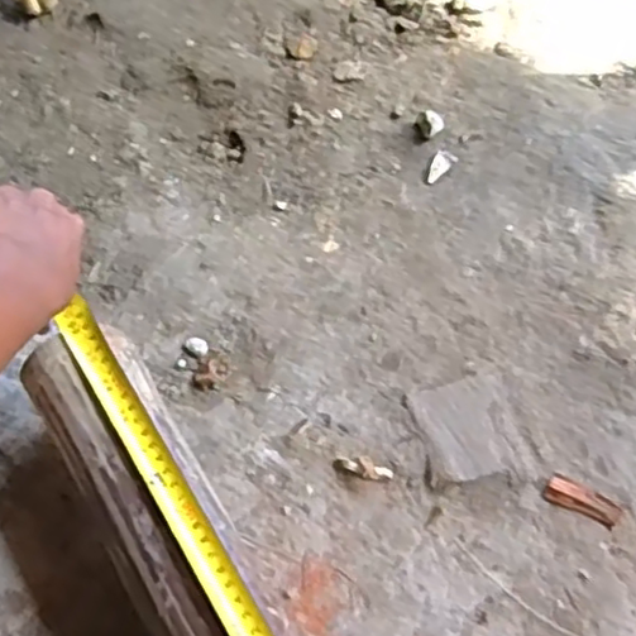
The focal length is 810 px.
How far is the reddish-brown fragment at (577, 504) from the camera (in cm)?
59.4
